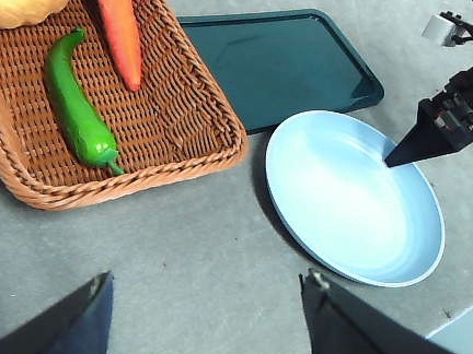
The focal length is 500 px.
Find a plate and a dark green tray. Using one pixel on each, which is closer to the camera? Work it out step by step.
Plate: at (344, 208), depth ≈ 49.8 cm
Dark green tray: at (277, 60), depth ≈ 58.6 cm
Depths: 49.8 < 58.6
Closer to the camera: plate
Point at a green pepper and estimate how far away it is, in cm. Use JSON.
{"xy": [76, 103], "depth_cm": 39.0}
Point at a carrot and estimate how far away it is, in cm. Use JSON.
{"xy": [118, 11], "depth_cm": 45.1}
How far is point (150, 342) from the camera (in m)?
0.354
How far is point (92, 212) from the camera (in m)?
0.391
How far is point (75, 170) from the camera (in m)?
0.394
